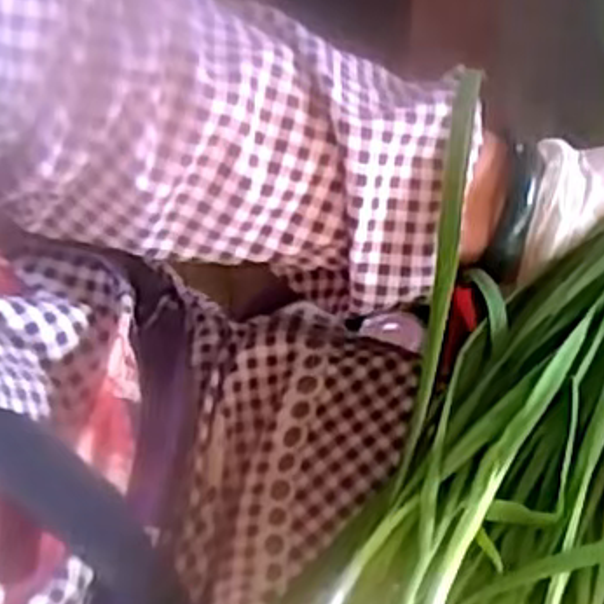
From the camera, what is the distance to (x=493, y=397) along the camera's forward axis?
0.432 metres

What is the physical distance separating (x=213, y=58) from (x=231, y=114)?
0.022m

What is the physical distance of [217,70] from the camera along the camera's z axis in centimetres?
43.4

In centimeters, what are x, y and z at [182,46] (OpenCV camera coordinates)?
(-4.4, -9.6, 43.1)

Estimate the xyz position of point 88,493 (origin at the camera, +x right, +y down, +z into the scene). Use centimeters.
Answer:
(-7.5, 6.9, 39.7)

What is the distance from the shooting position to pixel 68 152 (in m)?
0.412

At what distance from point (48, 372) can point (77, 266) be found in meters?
0.054

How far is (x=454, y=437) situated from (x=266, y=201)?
122 mm

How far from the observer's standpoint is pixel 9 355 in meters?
0.430

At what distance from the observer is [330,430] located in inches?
19.28

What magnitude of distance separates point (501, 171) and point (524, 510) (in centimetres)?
16.5

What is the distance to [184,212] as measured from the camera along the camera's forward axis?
17.78 inches

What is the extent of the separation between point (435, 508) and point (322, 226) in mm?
128

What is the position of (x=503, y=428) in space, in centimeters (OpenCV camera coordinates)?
(7.9, 5.0, 41.9)

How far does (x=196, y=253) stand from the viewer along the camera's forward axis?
1.528 ft

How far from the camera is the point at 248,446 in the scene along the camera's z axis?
0.501 metres

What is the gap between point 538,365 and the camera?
434mm

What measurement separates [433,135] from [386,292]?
69mm
